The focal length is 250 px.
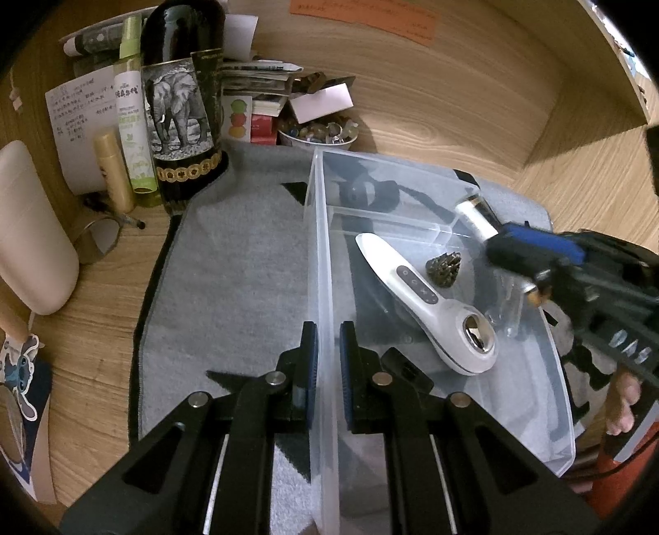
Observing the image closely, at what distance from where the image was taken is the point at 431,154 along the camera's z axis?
408 millimetres

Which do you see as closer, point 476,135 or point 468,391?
point 468,391

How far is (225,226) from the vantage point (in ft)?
0.700

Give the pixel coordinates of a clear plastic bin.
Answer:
(325,264)

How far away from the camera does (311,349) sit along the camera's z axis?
96mm

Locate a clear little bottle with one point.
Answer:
(509, 313)

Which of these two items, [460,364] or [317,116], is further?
[317,116]

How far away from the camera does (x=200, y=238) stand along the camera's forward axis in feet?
0.657

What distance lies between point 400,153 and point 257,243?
32.4 cm

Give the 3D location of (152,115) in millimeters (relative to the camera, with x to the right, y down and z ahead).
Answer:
(-138, -118, 135)

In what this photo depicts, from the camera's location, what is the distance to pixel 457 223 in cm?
24.3

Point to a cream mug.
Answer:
[29, 231]

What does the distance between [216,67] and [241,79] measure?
6.0 cm

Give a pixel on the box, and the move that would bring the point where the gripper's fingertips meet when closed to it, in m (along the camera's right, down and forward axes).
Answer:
(478, 214), offset (0.140, -0.083, 0.074)

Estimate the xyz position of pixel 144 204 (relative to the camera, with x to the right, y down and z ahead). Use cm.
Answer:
(-20.9, -7.0, 22.4)

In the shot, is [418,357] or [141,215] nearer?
[418,357]

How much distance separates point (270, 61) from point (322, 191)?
0.213m

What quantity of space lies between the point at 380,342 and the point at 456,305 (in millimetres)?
65

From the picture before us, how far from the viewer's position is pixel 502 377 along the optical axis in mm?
174

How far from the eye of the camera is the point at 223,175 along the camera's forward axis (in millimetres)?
214

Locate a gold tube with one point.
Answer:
[113,169]

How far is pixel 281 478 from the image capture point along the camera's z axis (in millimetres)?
109

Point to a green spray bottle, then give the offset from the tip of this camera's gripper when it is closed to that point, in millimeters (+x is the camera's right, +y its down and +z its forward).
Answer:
[134,124], offset (-182, -168, 25)
